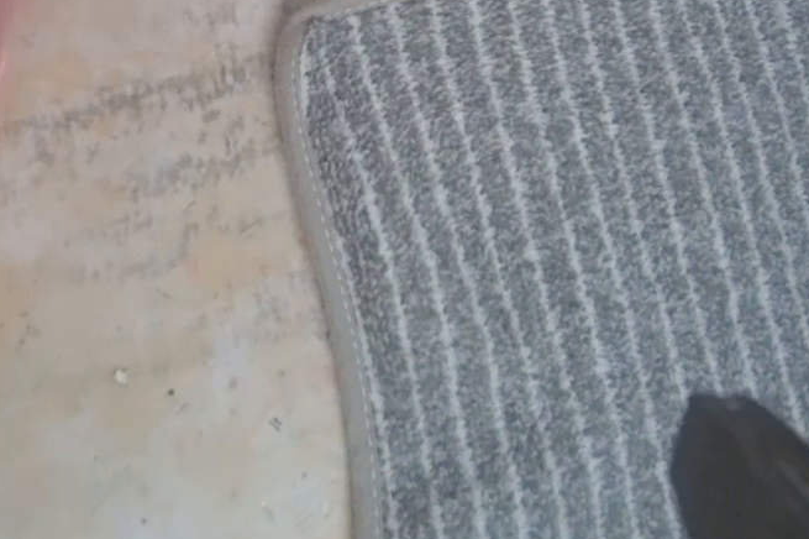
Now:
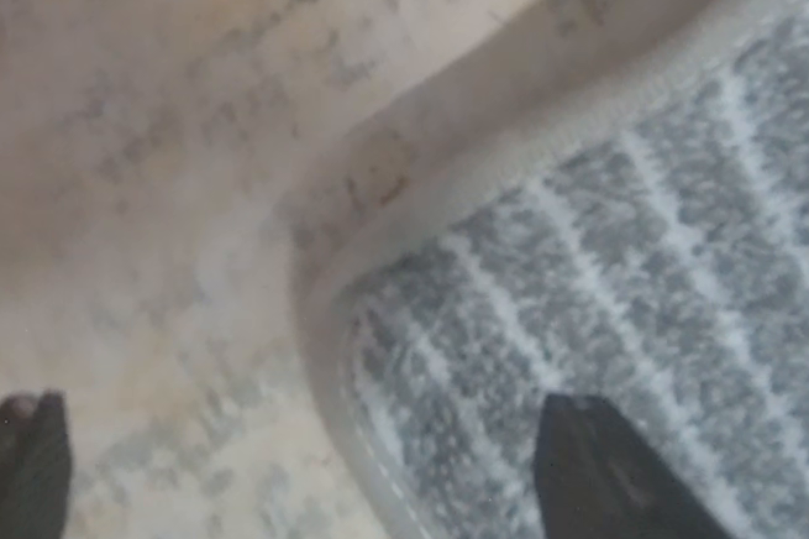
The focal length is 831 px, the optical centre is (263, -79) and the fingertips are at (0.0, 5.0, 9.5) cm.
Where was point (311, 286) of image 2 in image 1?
[285, 24]
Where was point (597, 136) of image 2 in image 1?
out of view
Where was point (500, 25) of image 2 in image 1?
out of view
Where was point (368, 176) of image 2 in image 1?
out of view
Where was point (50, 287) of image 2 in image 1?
out of view
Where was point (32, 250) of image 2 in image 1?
out of view
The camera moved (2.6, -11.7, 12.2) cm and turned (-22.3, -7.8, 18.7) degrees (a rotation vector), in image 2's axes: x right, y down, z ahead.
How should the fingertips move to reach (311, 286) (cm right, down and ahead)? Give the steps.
Match in image 1: (285, 24)
Lens distortion: small
With the camera's turn undone = (285, 24) rotated by (22.3, 7.8, -18.7) degrees = (380, -333)
Parallax in y = -333 − 286 = -619 px
Pixels from centre = -333 − (-79) = -254 px
Depth = (focal length × move down − pixels from centre × move ahead) ÷ parallax = (831 × (-11.7) − (-254) × 12.2) ÷ (-619) = (-9722.7 − (-3098.8)) ÷ (-619) = -6623.9 ÷ (-619) = 10.7 cm
Right of the camera ≈ 0.6 cm
Down from the camera ≈ 4.4 cm
Offset = (right, down, depth) − fingertips = (0.6, 4.4, 10.7) − (0.0, 5.0, 9.5) = (0.6, -0.6, 1.2) cm
Between the fingers? maybe
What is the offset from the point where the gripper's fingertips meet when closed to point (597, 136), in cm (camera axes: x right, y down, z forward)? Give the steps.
Match in image 1: out of view, so can't triangulate
Depth by eye ≈ 11.0 cm
Right of the camera = (x − centre x) × depth ÷ focal length = (597 − 263) × 11.0 ÷ 831 = 4.4 cm
Down from the camera = (y − centre y) × depth ÷ focal length = (136 − (-79)) × 11.0 ÷ 831 = 2.8 cm
Offset = (right, down, depth) − fingertips = (4.4, 2.8, 11.0) − (0.0, 5.0, 9.5) = (4.4, -2.2, 1.5) cm
Between the fingers? no
